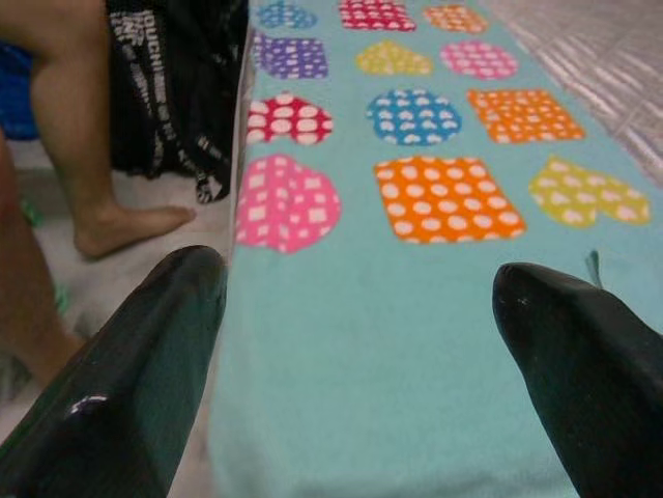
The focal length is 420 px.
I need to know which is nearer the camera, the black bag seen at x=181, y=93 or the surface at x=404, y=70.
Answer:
Between the black bag seen at x=181, y=93 and the surface at x=404, y=70, the one more in the foreground is the surface at x=404, y=70.
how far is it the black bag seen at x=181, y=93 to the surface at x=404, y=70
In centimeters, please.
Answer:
The vector from the black bag seen at x=181, y=93 to the surface at x=404, y=70 has a length of 58.9 cm.
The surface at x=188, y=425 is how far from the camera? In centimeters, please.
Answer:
The surface at x=188, y=425 appears at a camera distance of 7.9 cm.
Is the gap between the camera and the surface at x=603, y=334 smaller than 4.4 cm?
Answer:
No
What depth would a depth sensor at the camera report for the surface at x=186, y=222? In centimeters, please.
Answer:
The surface at x=186, y=222 has a depth from the camera of 100.7 cm.
